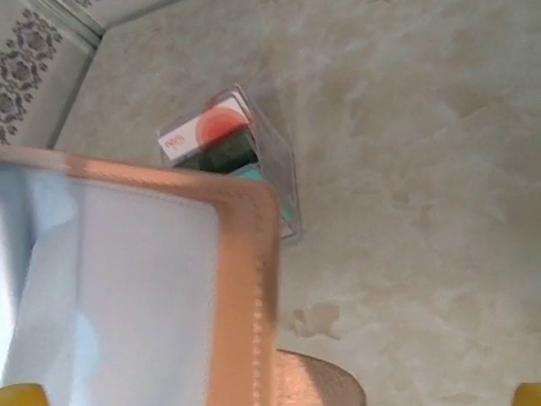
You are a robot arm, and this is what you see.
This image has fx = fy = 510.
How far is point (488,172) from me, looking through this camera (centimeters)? 34.4 centimeters.
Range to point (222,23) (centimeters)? Around 63.4 centimeters.
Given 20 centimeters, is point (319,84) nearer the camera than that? nope
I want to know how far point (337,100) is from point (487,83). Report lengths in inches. Just about 5.1 inches.
